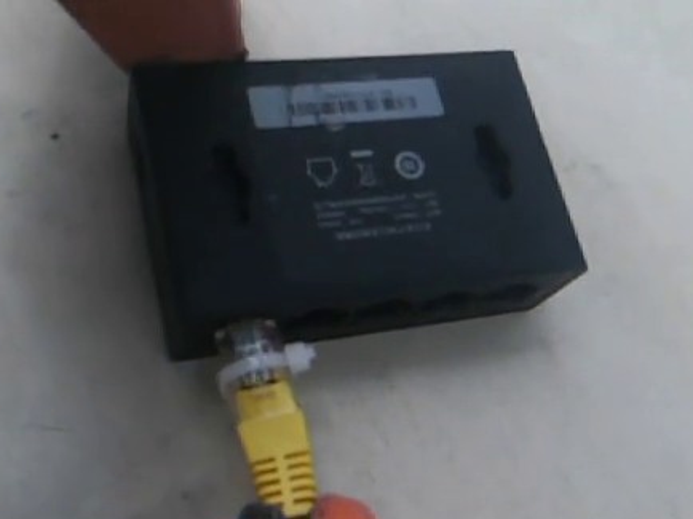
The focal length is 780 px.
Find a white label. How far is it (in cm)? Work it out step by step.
Position in the image: (308, 104)
Edges: (250, 108), (440, 96)
Size in pixels = sqrt((440 - 250)**2 + (108 - 96)**2) = 190 px
Actual size ~ 4.0 cm
Depth = focal length * actual size / size in pixels = 780 * 4.0 / 190 = 16.4 cm
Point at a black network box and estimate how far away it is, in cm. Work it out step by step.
Position in the image: (340, 198)
Edges: (337, 60), (376, 331)
Size in pixels = sqrt((376 - 337)**2 + (331 - 60)**2) = 274 px
Actual size ~ 5.5 cm
Depth = focal length * actual size / size in pixels = 780 * 5.5 / 274 = 15.7 cm
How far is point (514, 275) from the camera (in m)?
0.155
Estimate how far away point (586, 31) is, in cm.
21.2
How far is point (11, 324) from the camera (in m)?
0.150
